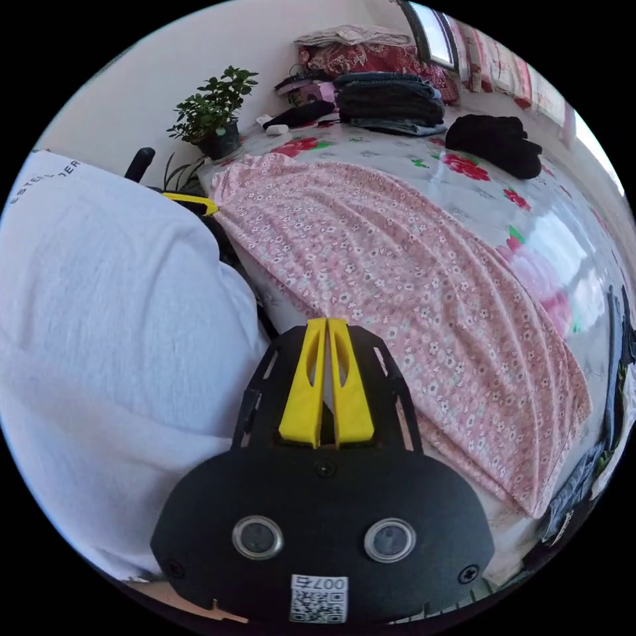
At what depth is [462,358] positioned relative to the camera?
196 millimetres

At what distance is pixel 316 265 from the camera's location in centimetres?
30.4

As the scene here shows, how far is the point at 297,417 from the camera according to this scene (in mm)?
64

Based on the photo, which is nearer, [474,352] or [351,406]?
[351,406]

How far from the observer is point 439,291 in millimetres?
244

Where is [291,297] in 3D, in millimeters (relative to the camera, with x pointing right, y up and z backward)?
(-48, 45, -310)

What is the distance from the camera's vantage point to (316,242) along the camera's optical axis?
1.044 feet

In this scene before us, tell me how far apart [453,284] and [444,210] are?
0.551 feet

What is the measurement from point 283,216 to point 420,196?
0.965 ft

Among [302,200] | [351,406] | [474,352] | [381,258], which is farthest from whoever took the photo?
[302,200]

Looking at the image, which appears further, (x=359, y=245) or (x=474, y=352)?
(x=359, y=245)

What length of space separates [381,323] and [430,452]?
179mm

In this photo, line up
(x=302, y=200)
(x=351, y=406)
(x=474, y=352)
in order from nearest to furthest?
1. (x=351, y=406)
2. (x=474, y=352)
3. (x=302, y=200)

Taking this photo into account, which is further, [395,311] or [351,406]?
[395,311]

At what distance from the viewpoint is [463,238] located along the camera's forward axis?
0.823ft

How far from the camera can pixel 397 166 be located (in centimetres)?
35.1

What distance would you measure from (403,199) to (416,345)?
0.300 metres

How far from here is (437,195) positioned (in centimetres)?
29.2

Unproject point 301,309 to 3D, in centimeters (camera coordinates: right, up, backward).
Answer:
(-2.8, 2.4, -29.9)

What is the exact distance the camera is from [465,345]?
7.91 inches

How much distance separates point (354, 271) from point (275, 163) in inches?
19.40

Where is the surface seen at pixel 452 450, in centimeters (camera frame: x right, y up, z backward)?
(16.2, -15.3, -16.0)

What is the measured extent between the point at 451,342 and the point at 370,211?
0.284 metres
